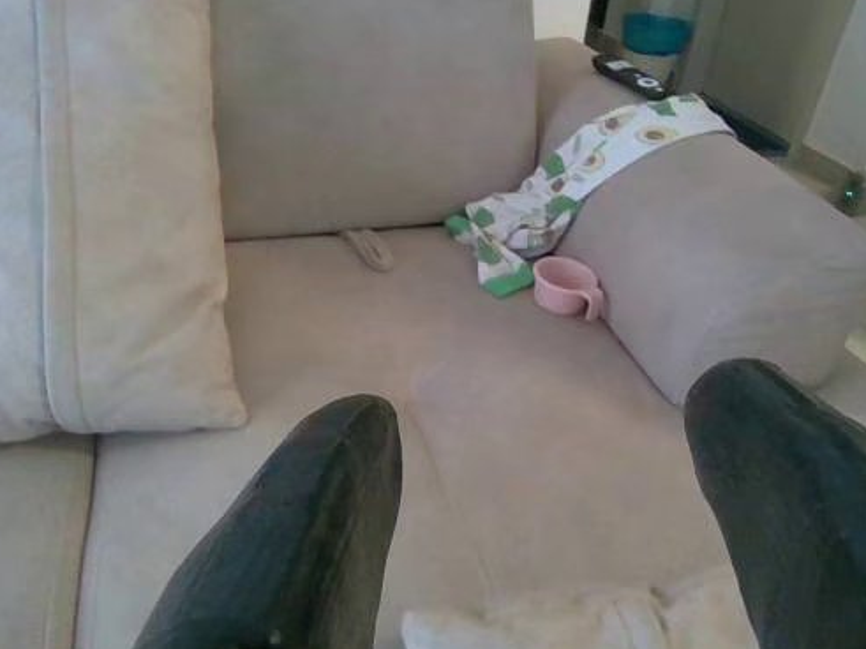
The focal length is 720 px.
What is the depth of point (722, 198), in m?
0.816
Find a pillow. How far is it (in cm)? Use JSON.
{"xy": [73, 270], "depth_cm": 61.0}
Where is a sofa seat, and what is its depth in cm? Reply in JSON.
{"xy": [551, 469], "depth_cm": 68.6}
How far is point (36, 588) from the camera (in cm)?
54.8
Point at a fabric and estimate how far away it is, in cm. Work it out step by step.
Position in the image: (510, 228)
Endpoints: (477, 260), (702, 102)
Apparent span = sqrt((702 - 477)^2 + (260 - 102)^2) = 275 px
Physical span ≈ 37.6 cm
Distance = focal length * physical span / apparent span = 720 * 37.6 / 275 = 98.4 cm
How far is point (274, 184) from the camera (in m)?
0.921
